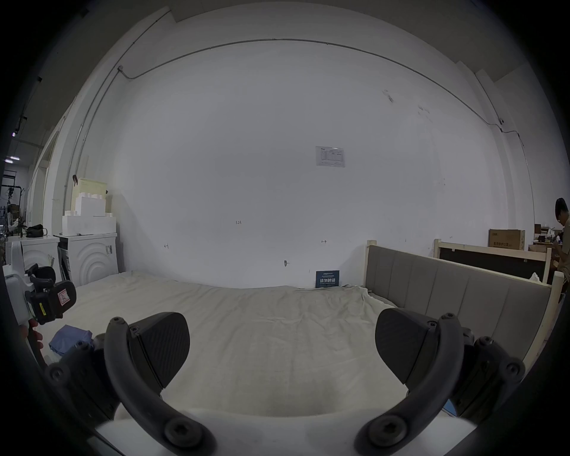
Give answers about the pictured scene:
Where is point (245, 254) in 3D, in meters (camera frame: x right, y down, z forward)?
(-0.288, 0.185, 1.178)

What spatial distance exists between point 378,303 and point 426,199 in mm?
1142

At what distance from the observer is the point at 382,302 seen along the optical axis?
2.440ft

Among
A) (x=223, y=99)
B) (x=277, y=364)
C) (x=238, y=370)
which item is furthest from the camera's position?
(x=223, y=99)

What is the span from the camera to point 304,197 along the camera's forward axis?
1.18 metres

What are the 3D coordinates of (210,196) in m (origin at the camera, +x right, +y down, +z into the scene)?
(-0.560, -0.236, 1.170)

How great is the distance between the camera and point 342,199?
46.71 inches

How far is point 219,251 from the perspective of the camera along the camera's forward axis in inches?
46.21

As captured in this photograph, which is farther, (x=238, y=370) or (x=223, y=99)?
(x=223, y=99)

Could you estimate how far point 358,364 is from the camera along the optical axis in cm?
38.7

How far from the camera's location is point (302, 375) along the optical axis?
0.37 metres

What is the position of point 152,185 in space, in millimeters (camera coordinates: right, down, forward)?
(-1182, -384, 1158)

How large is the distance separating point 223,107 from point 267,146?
586 millimetres

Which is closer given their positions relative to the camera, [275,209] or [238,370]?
[238,370]

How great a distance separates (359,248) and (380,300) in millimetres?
489

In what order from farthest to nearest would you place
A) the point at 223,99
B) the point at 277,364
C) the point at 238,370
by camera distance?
the point at 223,99
the point at 277,364
the point at 238,370

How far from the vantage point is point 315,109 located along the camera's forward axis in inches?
45.89

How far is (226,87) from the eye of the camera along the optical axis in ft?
3.77

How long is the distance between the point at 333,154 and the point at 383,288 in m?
1.00

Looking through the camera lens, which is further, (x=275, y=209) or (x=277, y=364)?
(x=275, y=209)

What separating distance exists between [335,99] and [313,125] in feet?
1.29

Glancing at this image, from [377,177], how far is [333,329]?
1.15 m

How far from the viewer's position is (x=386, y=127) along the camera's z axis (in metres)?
1.17
